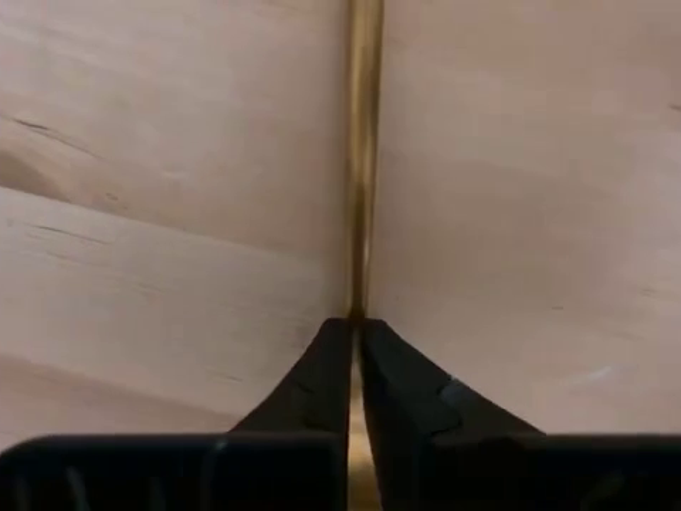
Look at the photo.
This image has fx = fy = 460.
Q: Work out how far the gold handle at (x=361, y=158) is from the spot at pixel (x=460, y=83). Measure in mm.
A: About 22 mm
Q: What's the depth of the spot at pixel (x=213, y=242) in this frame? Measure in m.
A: About 0.092 m
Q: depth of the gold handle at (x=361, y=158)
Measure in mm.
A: About 89 mm
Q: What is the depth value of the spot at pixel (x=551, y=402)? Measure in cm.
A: About 11.0 cm
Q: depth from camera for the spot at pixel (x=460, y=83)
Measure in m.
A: About 0.085 m
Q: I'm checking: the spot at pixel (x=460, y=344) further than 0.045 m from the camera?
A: Yep
